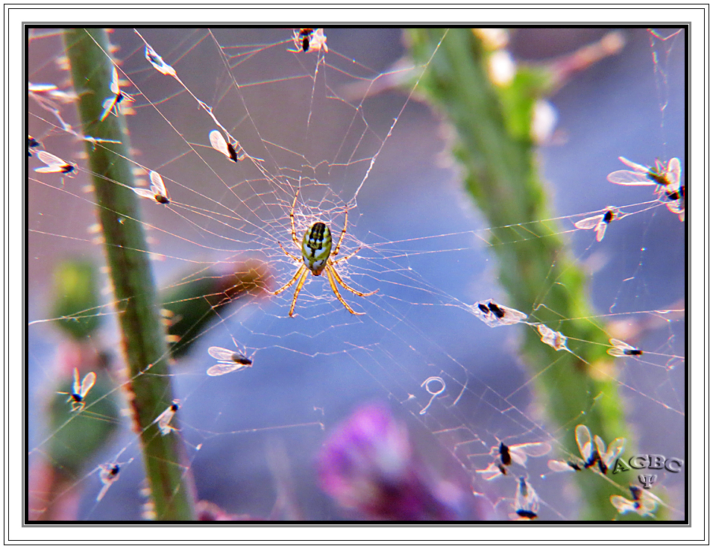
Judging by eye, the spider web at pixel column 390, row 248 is 0.057 m from the camera.
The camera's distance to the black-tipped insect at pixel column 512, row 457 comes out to 0.039 m.
